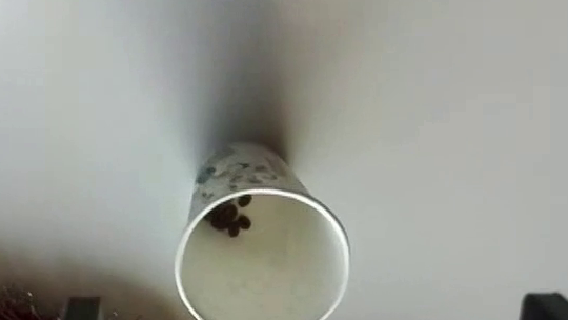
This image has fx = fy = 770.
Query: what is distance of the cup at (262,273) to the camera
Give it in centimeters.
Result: 48
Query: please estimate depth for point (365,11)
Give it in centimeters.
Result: 47
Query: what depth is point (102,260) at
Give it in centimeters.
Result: 50
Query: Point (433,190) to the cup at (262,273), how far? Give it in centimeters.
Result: 13
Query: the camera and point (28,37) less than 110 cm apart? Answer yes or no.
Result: Yes.
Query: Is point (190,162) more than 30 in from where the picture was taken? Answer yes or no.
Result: No.
